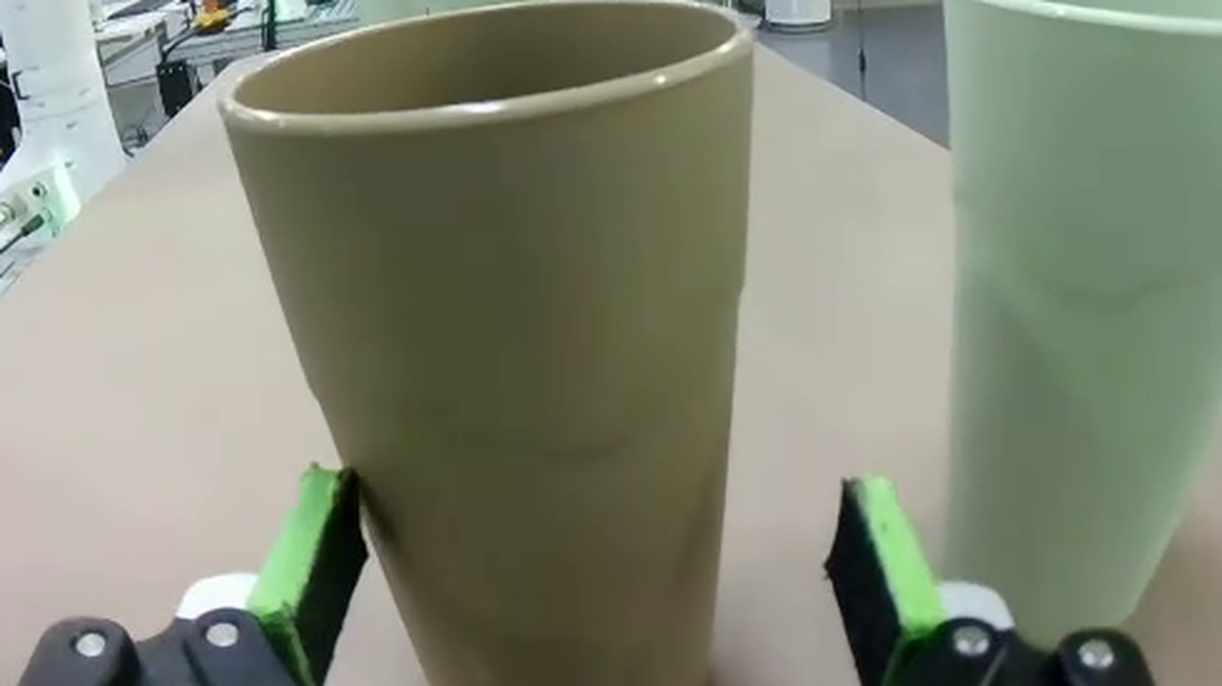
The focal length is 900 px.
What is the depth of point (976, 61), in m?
0.160
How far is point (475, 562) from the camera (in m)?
0.144
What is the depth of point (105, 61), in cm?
241.7
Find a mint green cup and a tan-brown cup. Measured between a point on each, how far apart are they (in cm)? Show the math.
Mint green cup: pixel (1128, 98), depth ≈ 13.2 cm
Tan-brown cup: pixel (497, 198), depth ≈ 11.3 cm
Gap in the image plane ≈ 10.9 cm
Depth gap = 13.2 - 11.3 = 1.9 cm
Total distance = sqrt(gap in the image plane^2 + depth gap^2) = sqrt(10.9^2 + 1.9^2) = 11.1 cm
